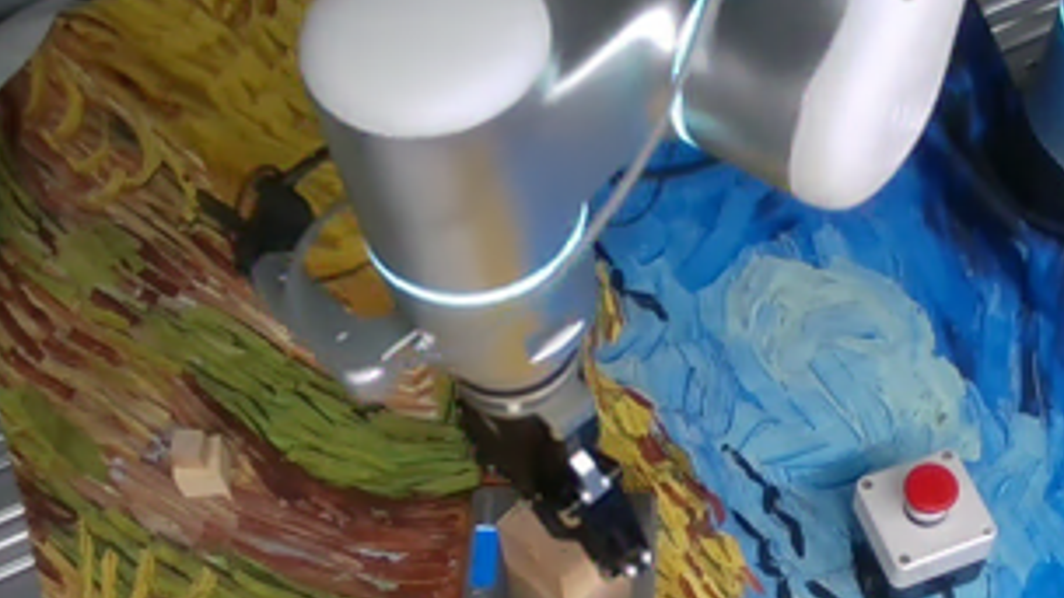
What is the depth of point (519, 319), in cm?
71.8
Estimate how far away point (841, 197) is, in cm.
66.8
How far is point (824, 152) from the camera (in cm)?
64.3
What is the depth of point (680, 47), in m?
0.652
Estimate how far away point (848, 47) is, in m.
0.627
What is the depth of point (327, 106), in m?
0.603
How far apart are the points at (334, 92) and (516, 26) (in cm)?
7.1
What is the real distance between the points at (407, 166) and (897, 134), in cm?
19.9
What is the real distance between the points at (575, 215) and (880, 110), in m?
0.145
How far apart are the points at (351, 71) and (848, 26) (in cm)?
19.0
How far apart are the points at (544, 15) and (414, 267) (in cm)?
13.1
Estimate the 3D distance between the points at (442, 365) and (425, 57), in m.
0.210
